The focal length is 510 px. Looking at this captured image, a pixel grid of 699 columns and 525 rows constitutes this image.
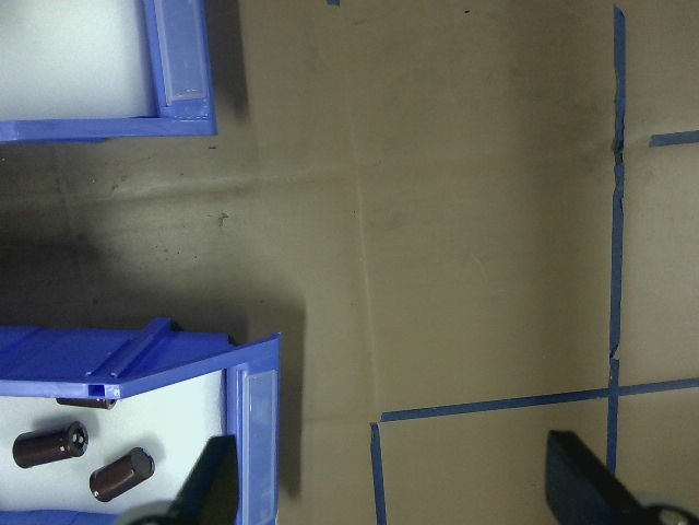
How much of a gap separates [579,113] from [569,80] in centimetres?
2.9

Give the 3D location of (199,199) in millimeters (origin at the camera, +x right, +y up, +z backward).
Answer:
(-135, 54, -441)

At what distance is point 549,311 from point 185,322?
1.115 feet

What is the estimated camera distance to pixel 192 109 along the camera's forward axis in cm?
36.5

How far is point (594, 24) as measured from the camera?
42.3 cm

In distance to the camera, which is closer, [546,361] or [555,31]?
[555,31]

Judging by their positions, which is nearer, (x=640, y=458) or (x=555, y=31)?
(x=555, y=31)

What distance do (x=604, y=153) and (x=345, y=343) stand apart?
11.36 inches

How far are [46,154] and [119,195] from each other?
0.068 m

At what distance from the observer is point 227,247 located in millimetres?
451

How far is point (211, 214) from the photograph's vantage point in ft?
1.458

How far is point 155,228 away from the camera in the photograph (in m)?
0.445

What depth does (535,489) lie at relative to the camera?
51.4cm

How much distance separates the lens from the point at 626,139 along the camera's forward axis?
1.458 ft

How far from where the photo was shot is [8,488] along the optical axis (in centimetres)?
45.9

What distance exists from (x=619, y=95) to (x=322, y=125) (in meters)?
0.258

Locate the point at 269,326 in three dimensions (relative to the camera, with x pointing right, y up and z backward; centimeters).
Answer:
(-7.8, -6.0, -46.8)

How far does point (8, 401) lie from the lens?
0.441 m

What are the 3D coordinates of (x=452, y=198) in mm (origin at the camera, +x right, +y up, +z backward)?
(88, 56, -450)

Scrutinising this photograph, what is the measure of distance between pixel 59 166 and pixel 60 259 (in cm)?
8.1
